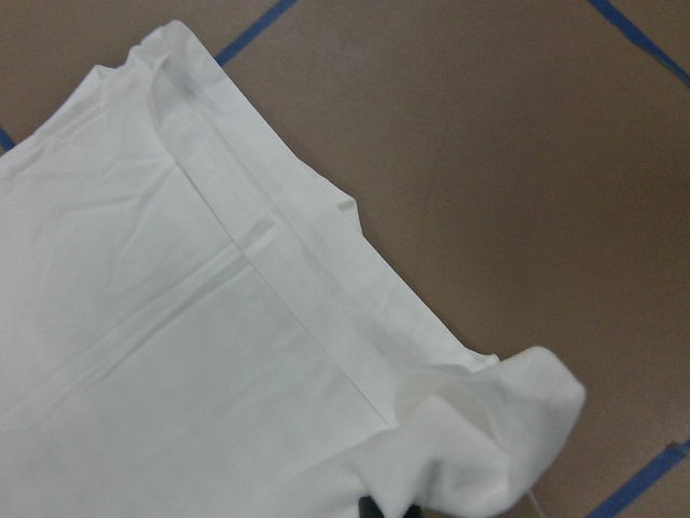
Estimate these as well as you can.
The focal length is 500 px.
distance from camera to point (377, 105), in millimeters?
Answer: Around 348 millimeters.
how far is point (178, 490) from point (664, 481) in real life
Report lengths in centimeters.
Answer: Around 30.3 centimeters.
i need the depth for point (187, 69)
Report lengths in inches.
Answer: Around 14.5 inches.
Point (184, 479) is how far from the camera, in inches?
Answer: Around 13.0 inches.
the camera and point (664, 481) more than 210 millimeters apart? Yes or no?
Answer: Yes.
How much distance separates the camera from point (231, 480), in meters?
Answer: Around 0.326 meters.
